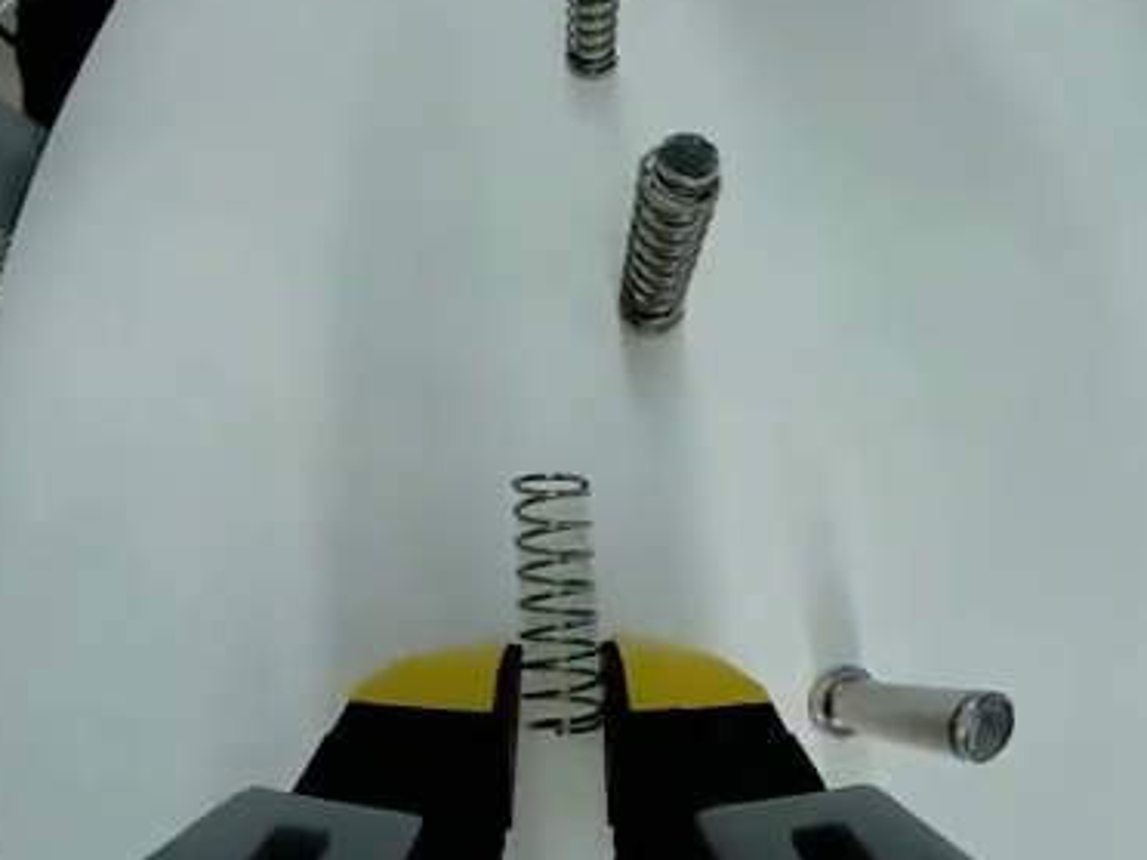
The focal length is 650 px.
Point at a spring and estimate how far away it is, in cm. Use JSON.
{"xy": [553, 500], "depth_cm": 14.4}
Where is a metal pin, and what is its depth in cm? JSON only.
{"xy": [948, 719], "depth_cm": 7.6}
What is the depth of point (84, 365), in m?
0.159
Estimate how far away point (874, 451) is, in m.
0.147
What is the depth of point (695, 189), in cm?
11.0
